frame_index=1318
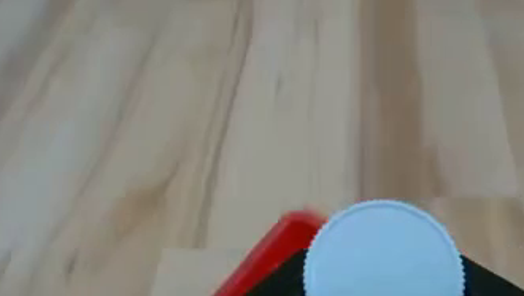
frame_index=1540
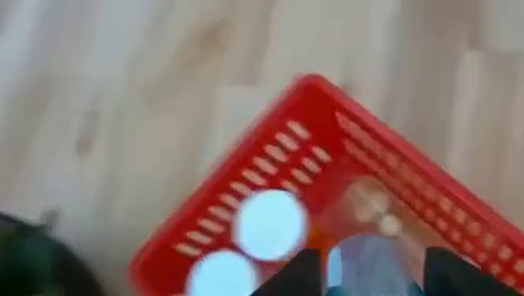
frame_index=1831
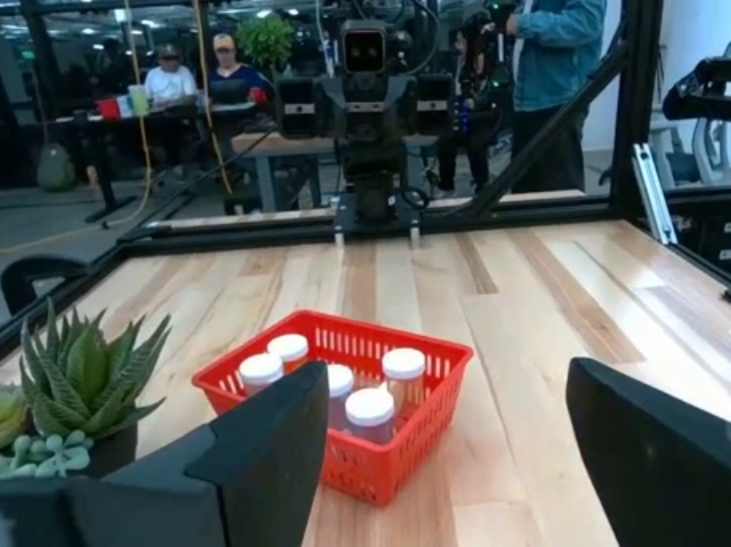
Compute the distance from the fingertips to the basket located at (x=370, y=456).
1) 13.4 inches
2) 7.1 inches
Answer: 2)
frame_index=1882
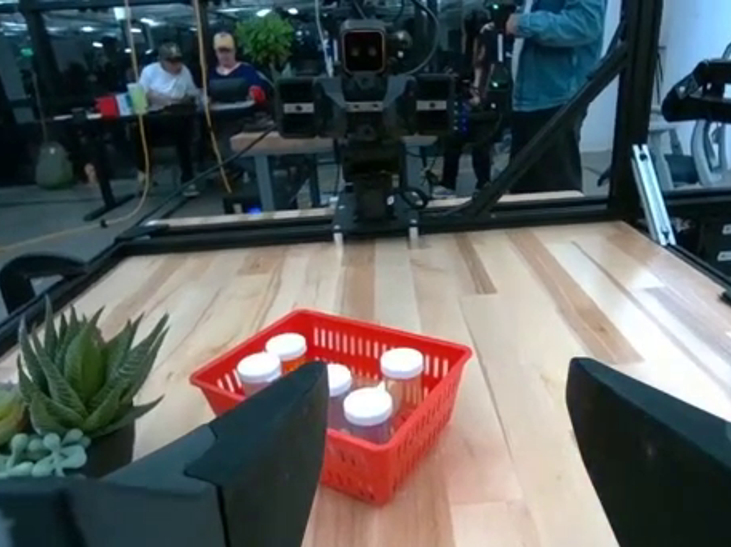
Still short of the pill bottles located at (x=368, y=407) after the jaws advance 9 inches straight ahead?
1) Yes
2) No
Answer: 2)
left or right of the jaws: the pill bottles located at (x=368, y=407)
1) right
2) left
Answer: 2)
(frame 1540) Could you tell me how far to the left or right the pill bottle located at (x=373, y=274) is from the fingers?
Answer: Left: 0.1 inches
